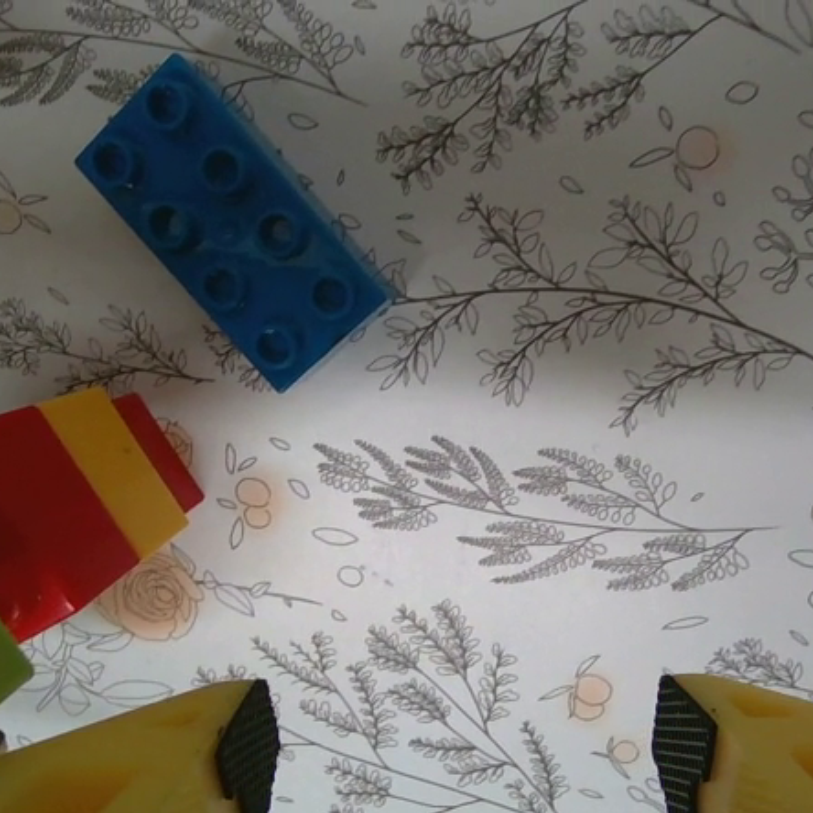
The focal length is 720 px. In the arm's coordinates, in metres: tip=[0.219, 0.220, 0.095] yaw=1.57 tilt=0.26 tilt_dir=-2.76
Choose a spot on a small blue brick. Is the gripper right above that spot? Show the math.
Small blue brick: pixel (193, 178)
Where the gripper would land: (494, 515)
Offset right in the picture ~ -0.059 m
Offset up in the picture ~ 0.078 m
Picture right, in the arm's axes = (cos(yaw), sin(yaw)) = (cos(1.57), sin(1.57)) = (0.001, 1.000)
Picture up, in the arm's axes = (-sin(yaw), cos(yaw)) = (-1.000, 0.001)
Move = offset right * picture right + offset up * picture up = -0.059 * (0.001, 1.000) + 0.078 * (-1.000, 0.001) = (-0.078, -0.059) m
New position = tip + move = (0.219, 0.220) + (-0.078, -0.059) = (0.141, 0.161) m
Distance to move = sqrt((-0.078)**2 + (-0.059)**2) = 0.098 m
Lined up (within 0.02 m)? 0.098 >= 0.02, so no
